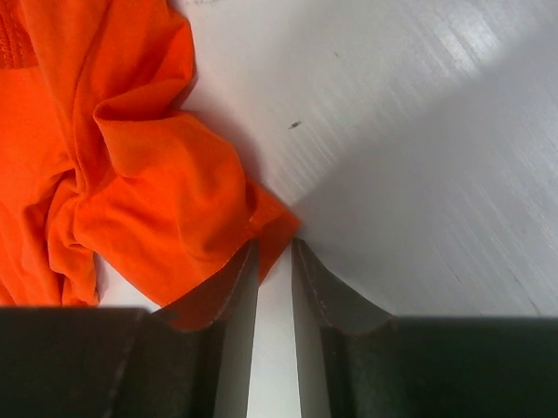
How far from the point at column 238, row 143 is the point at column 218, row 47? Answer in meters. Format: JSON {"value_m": 0.036}
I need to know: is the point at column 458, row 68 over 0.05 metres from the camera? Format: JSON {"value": true}
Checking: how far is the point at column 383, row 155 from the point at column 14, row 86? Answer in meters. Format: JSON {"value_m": 0.200}
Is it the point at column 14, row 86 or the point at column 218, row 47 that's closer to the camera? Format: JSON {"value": "point at column 218, row 47"}
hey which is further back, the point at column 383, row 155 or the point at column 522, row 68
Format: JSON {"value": "point at column 383, row 155"}
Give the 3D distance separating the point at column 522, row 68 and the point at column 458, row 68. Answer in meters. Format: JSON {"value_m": 0.014}
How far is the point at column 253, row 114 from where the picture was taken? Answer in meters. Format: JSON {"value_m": 0.135}
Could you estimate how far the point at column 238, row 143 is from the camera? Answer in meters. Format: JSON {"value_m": 0.144}
